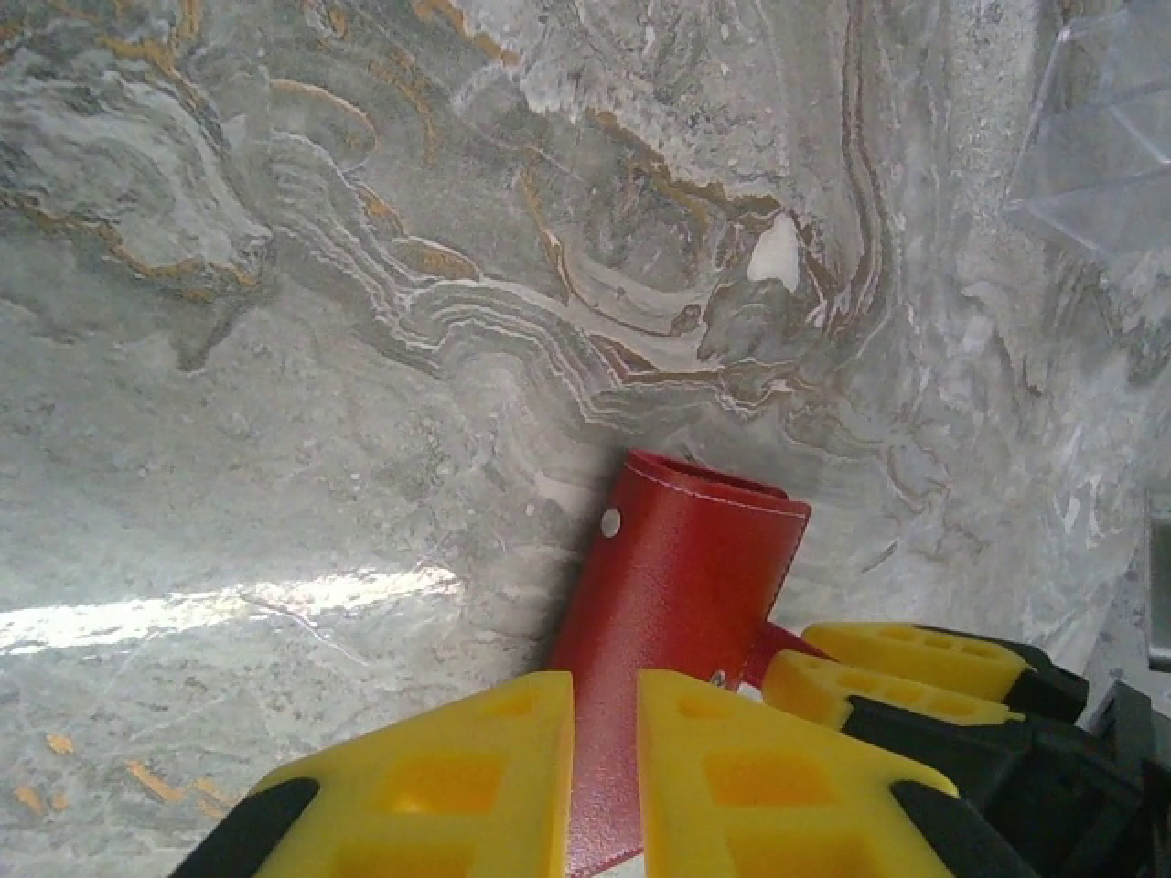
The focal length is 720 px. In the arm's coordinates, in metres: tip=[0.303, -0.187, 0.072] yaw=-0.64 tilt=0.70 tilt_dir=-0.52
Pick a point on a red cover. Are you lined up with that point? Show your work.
Red cover: pixel (692, 553)
Where the gripper would land if it went straight down: (400, 537)
Gap right in the picture ≈ 0.060 m
Gap up in the picture ≈ -0.017 m
Picture right, in the arm's axes = (cos(yaw), sin(yaw)) = (cos(-0.64), sin(-0.64)) = (0.802, -0.597)
Picture up, in the arm's axes = (-sin(yaw), cos(yaw)) = (0.597, 0.802)
Move = gap right × picture right + gap up × picture up = 0.060 × (0.802, -0.597) + (-0.017) × (0.597, 0.802) = (0.038, -0.049) m
New position = tip + move = (0.303, -0.187) + (0.038, -0.049) = (0.341, -0.236) m
Distance to move = √(0.038² + (-0.049)²) = 0.062 m
Lined up (within 0.02 m)? 0.062 ≥ 0.02, so no
